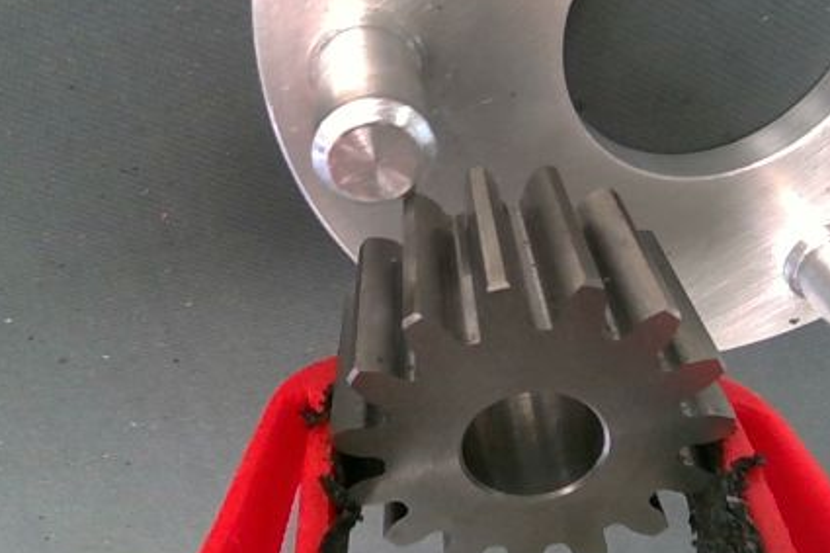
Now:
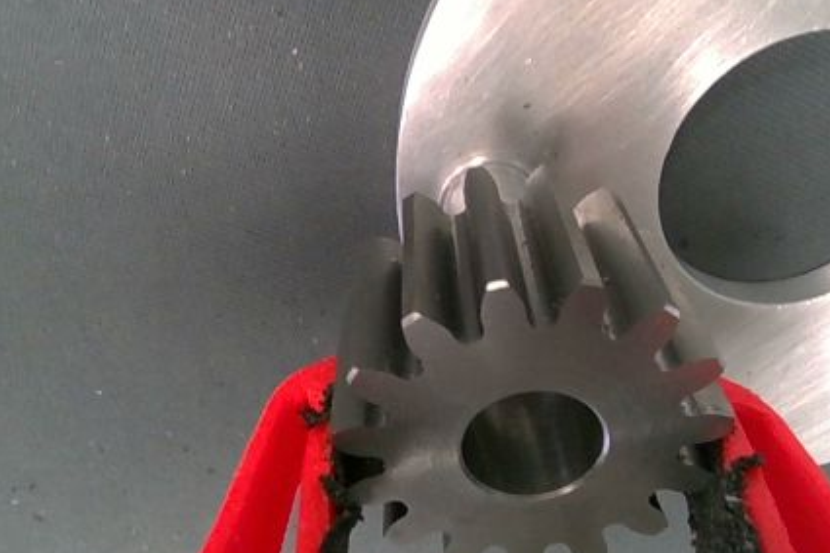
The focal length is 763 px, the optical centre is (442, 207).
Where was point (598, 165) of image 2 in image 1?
[491, 19]
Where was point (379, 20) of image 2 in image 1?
out of view
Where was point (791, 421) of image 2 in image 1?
[715, 301]
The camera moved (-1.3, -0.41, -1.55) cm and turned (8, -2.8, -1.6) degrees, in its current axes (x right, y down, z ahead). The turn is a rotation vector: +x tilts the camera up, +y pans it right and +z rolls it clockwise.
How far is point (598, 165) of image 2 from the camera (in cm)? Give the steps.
In image 1: (491, 19)
Lens distortion: small
Corrected for the turn = (491, 19) rotated by (-8, 2.8, 1.6) degrees = (531, 130)
Parallax in x = 531 − 598 = -67 px
Pixels from centre = 531 − 442 = 89 px
Depth = (focal length × move right − pixels from centre × move ahead) / parallax = (763 × (-1.3) − 89 × (-1.55)) / (-67) = (-991.9 − (-137.95)) / (-67) = -853.95 / (-67) = 12.7 cm
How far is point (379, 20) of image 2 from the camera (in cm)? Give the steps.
In image 1: out of view, so can't triangulate
Depth by eye ≈ 11.7 cm
